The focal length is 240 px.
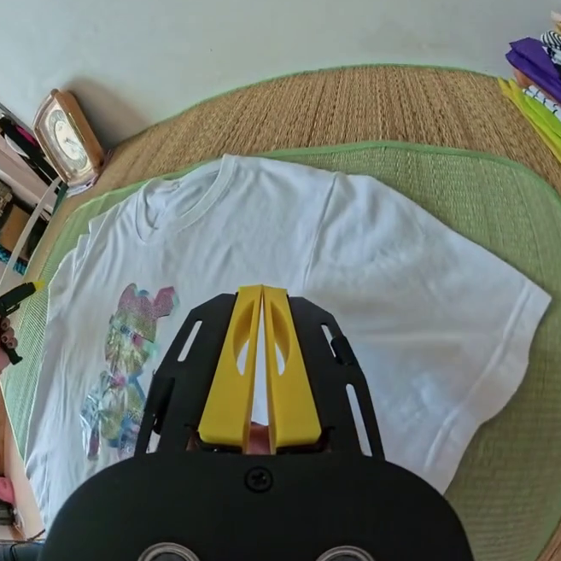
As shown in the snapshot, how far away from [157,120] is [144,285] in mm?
577

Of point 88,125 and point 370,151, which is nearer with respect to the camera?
point 370,151

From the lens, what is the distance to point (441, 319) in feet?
0.50

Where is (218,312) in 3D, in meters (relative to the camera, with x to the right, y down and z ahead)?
(-0.026, 0.013, 0.097)

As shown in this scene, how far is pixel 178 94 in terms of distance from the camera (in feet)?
1.53

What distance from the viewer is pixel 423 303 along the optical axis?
0.16 m

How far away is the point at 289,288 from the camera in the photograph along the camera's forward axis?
203mm

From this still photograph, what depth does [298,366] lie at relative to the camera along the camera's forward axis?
3.03 inches

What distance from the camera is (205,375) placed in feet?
0.23

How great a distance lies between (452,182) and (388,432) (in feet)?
0.74

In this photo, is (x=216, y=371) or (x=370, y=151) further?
(x=370, y=151)

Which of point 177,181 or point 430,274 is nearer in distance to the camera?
point 430,274

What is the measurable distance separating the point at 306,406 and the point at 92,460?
0.33m

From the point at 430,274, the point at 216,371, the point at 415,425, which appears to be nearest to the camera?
the point at 216,371

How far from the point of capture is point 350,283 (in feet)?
0.61

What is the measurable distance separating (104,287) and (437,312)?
42.1 cm

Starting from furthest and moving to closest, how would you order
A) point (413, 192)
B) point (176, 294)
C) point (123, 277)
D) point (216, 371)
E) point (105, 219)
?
point (105, 219) → point (123, 277) → point (176, 294) → point (413, 192) → point (216, 371)

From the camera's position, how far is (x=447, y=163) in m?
0.20

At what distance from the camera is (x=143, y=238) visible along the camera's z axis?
31.7 cm

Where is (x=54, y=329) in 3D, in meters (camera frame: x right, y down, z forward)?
(-0.435, 0.089, 0.324)

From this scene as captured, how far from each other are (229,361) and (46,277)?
76.4cm

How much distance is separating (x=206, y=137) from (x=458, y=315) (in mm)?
461

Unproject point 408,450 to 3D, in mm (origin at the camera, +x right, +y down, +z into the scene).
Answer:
(87, 108, 121)
